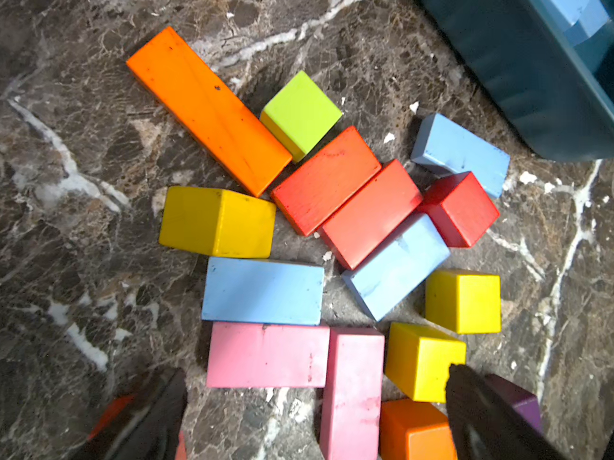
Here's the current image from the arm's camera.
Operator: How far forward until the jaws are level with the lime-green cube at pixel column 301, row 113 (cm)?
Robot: Roughly 9.7 cm
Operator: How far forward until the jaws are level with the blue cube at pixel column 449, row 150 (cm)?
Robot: Roughly 12.5 cm
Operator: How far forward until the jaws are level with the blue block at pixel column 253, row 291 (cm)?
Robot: Roughly 6.0 cm
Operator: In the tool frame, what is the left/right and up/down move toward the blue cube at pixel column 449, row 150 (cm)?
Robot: Right: 8.6 cm, then up: 2.4 cm
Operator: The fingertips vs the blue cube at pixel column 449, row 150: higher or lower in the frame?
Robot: Lower
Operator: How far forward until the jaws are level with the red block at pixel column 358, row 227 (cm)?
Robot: Roughly 8.9 cm
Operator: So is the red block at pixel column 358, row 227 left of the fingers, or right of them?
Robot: Right
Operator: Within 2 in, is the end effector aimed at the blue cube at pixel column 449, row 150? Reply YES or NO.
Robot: NO
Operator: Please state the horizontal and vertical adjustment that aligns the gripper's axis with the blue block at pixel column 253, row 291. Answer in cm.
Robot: Left: 2.8 cm, then down: 2.2 cm
